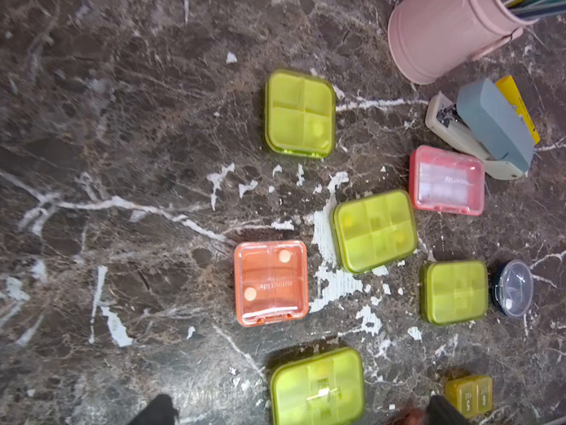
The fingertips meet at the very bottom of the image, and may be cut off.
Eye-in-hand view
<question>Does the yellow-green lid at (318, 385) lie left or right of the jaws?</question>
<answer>The side of the gripper that the yellow-green lid at (318, 385) is on is the right.</answer>
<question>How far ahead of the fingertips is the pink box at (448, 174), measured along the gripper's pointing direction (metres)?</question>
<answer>The approach-axis offset between the TCP and the pink box at (448, 174) is 0.283 m.</answer>
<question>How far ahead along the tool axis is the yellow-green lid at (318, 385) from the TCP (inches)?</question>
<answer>Along the tool axis, the yellow-green lid at (318, 385) sits beyond the tool tip by 5.2 in.</answer>
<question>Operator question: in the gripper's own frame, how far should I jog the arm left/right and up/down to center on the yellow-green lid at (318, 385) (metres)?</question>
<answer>To center the yellow-green lid at (318, 385) on the tool axis, the gripper moves 0.020 m to the right and 0.154 m down.</answer>
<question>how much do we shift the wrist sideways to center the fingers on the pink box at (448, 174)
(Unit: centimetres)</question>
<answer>With respect to the gripper tips, the lateral displacement of the pink box at (448, 174) is 17.7 cm to the right.</answer>
